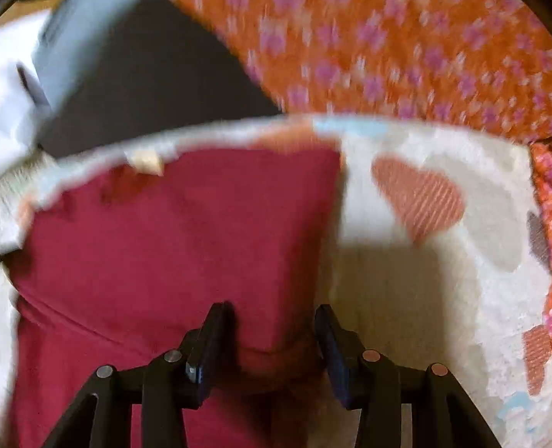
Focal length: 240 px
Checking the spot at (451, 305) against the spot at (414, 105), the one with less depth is the spot at (451, 305).
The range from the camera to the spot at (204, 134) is twenty-nine centimetres.
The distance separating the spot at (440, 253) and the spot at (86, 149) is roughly fifty-nine centimetres.
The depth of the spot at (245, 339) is eleven centimetres.
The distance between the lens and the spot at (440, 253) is fourteen centimetres.
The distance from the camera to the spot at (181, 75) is twenty-six centimetres.
